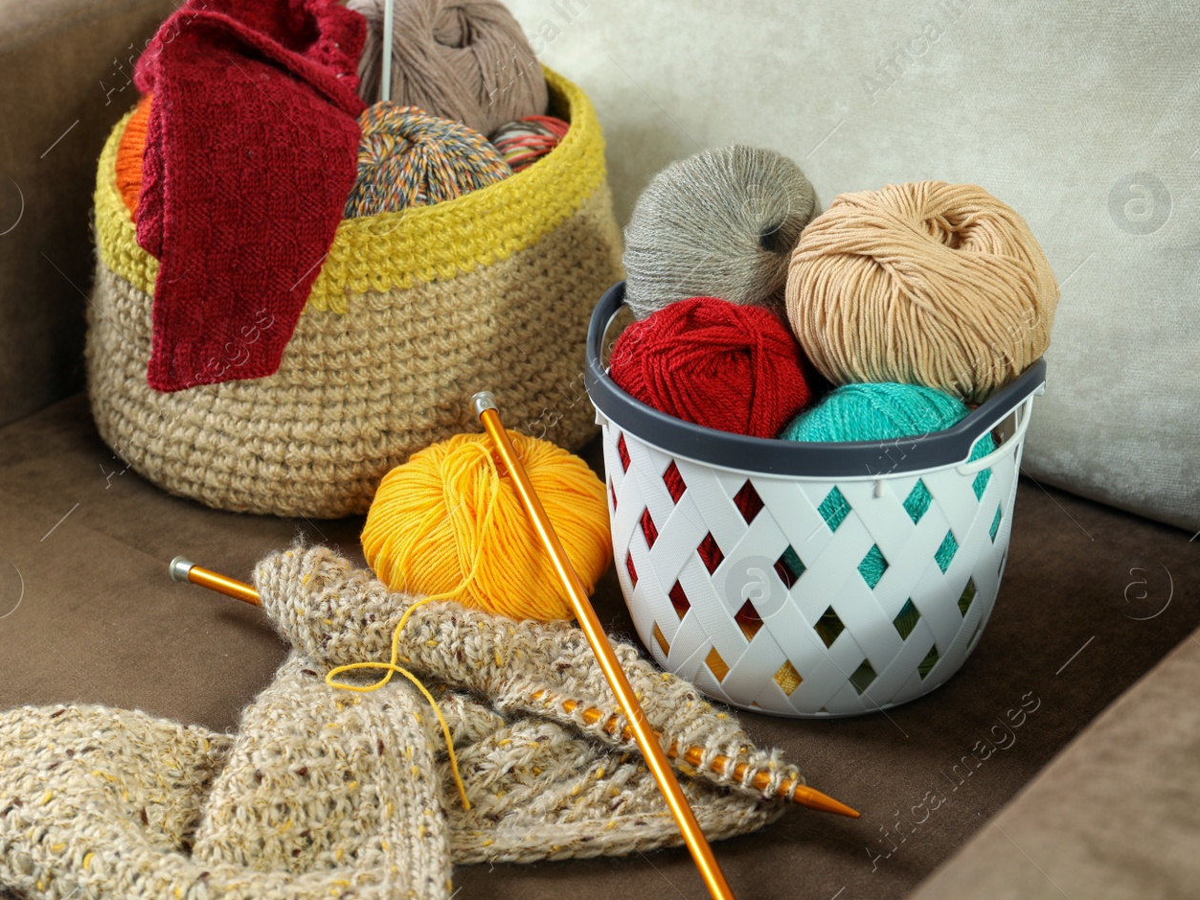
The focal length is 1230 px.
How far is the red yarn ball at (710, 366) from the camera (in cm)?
66.7
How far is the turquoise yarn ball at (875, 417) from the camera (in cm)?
64.2
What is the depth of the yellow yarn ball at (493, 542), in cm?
77.3
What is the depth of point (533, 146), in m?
0.935
